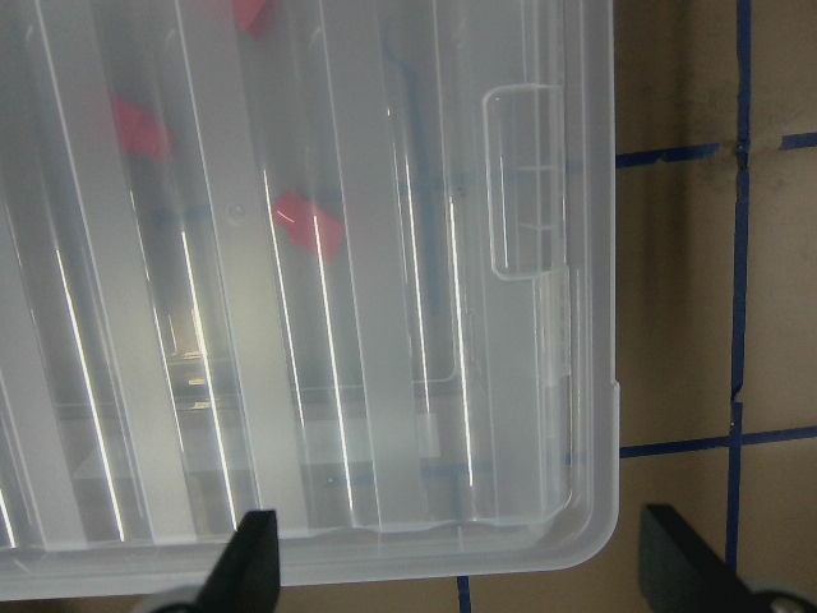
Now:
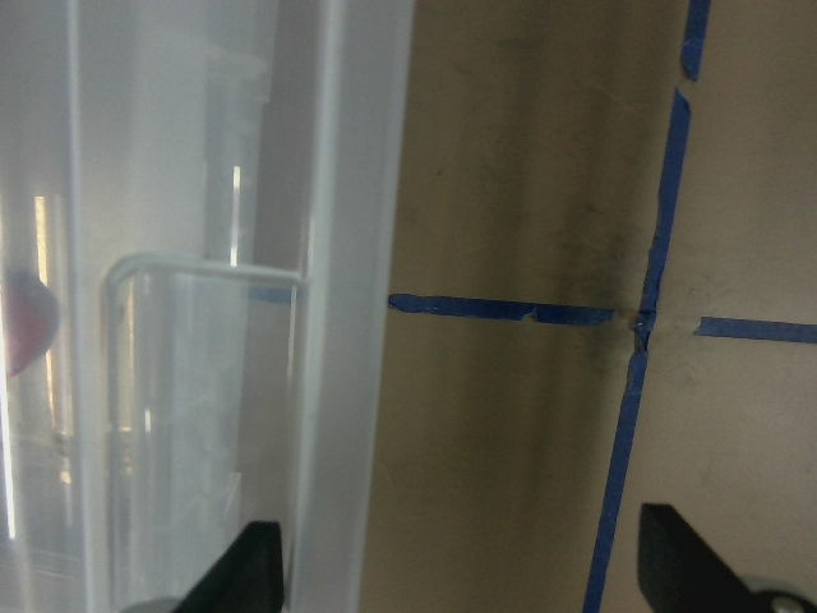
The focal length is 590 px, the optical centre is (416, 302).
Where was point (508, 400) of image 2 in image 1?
[655, 223]
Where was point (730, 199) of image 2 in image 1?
[788, 48]
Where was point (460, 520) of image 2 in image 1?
[633, 318]
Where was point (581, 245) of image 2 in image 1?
[689, 102]
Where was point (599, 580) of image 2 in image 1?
[740, 346]
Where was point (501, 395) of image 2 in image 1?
[649, 220]
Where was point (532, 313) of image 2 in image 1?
[663, 156]
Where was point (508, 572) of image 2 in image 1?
[673, 351]
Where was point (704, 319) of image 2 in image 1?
[784, 137]
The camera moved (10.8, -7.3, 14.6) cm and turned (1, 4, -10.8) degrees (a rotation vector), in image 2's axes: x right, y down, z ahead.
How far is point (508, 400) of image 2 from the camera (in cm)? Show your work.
Match in image 1: (655, 223)
Lens distortion: small
With the camera's turn undone = (655, 223) rotated by (-1, -4, 10.8) degrees = (617, 276)
Parallax in y = 276 − 400 = -124 px
Pixels from centre = 276 − 302 = -26 px
Depth = (focal length × move down − pixels from centre × move ahead) / parallax = (590 × (-7.3) − (-26) × 14.6) / (-124) = (-4307 − (-379.6)) / (-124) = -3927.4 / (-124) = 31.7 cm
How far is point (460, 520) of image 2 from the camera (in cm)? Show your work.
Match in image 1: (633, 318)
Lens distortion: small
With the camera's turn undone = (633, 318) rotated by (-1, -4, 10.8) degrees = (580, 363)
Parallax in y = 363 − 520 = -157 px
Pixels from centre = 363 − 302 = 61 px
Depth = (focal length × move down − pixels from centre × move ahead) / parallax = (590 × (-7.3) − 61 × 14.6) / (-157) = (-4307 − 890.6) / (-157) = -5197.6 / (-157) = 33.1 cm
